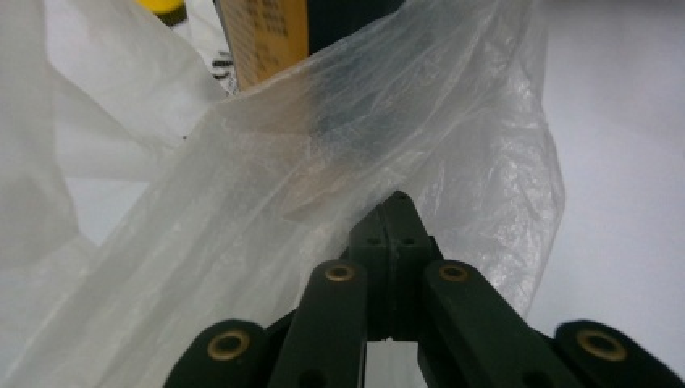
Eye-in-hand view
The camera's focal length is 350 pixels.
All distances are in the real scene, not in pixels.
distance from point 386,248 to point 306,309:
2.6 centimeters
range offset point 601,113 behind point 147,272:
4.2 centimeters
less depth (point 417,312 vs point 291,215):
point 417,312
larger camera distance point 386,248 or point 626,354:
point 386,248
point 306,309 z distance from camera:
6.1 centimeters
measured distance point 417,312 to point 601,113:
17.8 centimeters
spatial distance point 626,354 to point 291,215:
9.9 centimeters
